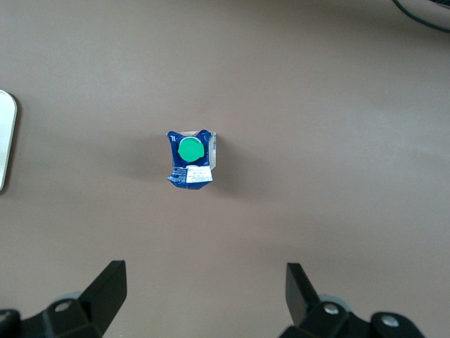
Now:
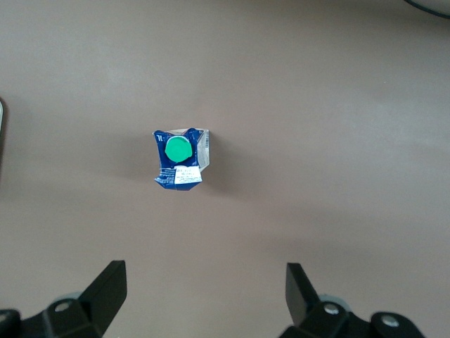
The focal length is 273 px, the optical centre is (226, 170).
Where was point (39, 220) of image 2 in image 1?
[47, 218]
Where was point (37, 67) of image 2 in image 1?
[52, 68]
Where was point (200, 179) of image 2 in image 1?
[211, 179]
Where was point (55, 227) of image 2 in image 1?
[62, 225]
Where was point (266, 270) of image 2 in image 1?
[269, 271]
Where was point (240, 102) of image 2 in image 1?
[247, 107]
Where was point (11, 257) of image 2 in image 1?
[18, 253]
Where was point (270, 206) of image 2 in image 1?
[274, 208]
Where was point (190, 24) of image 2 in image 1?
[201, 31]
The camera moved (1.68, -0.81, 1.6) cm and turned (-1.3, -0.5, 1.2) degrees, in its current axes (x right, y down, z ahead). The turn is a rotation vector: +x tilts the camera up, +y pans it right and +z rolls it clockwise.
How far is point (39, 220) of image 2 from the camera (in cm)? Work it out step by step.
Same point in image 1: (47, 218)
Lens distortion: small
With the camera's turn undone = (47, 218) rotated by (1.3, 0.5, -1.2) degrees = (52, 215)
Disparity in x = 52 - 39 = 13 px
Pixels from centre = 52 - 226 = -174 px
Depth = (focal length * move right - pixels from centre * move ahead) / disparity = (273 * 1.68 - (-174) * 1.6) / 13 = (458.64 - (-278.4)) / 13 = 737.04 / 13 = 56.7 cm
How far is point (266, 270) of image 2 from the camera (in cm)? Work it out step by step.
Same point in image 1: (269, 271)
Lens distortion: small
With the camera's turn undone = (269, 271) rotated by (1.3, 0.5, -1.2) degrees = (273, 263)
Disparity in x = 273 - 266 = 7 px, too small to triangulate
Depth by eye: about 58.0 cm
